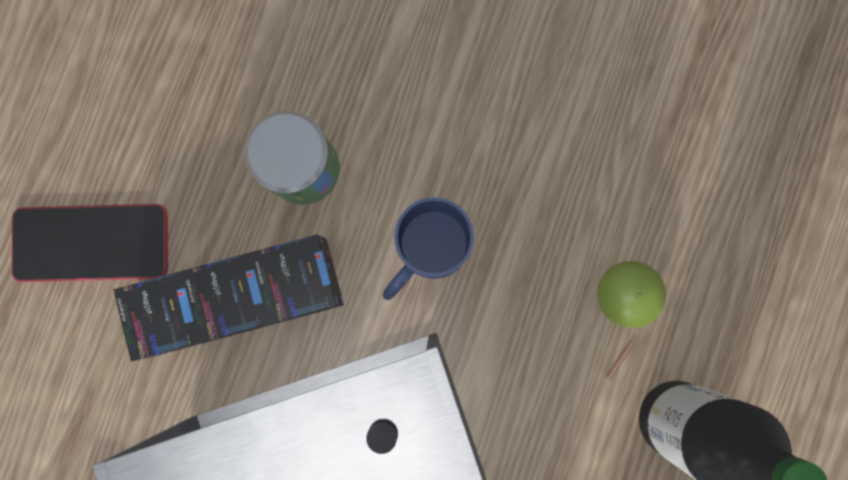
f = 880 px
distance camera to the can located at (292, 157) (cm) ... 78
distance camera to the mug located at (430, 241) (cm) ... 88
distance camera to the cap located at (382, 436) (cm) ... 60
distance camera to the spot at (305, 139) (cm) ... 78
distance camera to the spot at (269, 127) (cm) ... 78
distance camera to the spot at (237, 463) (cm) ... 62
